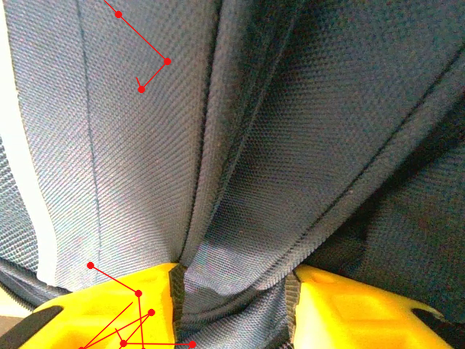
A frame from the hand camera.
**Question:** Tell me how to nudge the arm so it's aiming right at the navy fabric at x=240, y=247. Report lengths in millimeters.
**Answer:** 1 mm to the right and 16 mm up

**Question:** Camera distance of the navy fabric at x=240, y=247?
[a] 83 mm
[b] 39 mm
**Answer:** a

